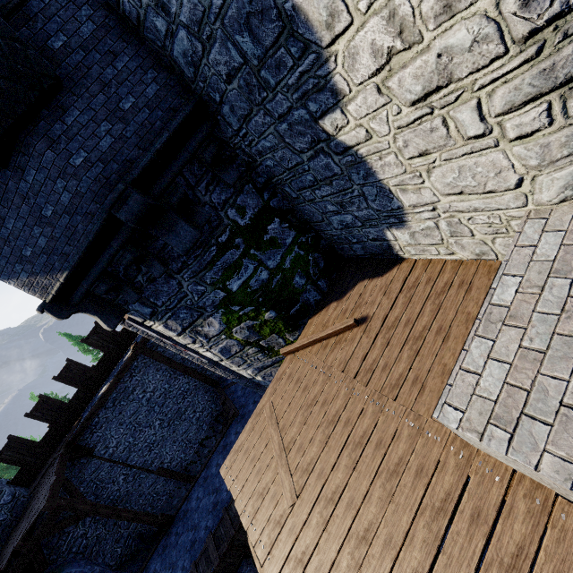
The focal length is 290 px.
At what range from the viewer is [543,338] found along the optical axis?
98.0 inches

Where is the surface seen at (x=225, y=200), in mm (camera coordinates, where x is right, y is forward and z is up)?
(-1197, 5594, 1687)

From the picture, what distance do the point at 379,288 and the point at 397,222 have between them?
1445 mm

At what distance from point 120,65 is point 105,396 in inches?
555

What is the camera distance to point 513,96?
240 centimetres

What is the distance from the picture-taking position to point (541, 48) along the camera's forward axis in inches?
83.5

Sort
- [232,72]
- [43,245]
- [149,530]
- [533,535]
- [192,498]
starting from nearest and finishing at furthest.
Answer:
[533,535] < [232,72] < [43,245] < [192,498] < [149,530]

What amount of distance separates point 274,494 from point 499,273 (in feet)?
15.4

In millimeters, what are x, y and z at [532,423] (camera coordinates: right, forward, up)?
(1922, 2240, -1075)

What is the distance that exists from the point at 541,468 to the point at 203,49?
5596mm

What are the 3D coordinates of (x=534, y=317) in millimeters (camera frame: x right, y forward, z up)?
(2275, 2633, -284)

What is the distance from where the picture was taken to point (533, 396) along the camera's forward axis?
2.33 meters

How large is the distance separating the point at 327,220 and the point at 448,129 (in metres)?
3.21

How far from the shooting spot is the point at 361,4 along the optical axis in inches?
94.9

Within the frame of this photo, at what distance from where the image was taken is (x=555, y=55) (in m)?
2.13

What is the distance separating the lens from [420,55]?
250 centimetres

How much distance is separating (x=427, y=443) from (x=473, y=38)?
4.12m

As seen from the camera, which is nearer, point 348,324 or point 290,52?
point 290,52

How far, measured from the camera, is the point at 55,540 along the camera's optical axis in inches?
463

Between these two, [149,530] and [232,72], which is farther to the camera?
[149,530]

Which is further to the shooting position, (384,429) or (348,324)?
(348,324)

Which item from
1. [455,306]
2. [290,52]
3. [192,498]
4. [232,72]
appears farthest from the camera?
[192,498]

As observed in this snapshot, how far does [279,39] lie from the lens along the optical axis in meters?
3.08
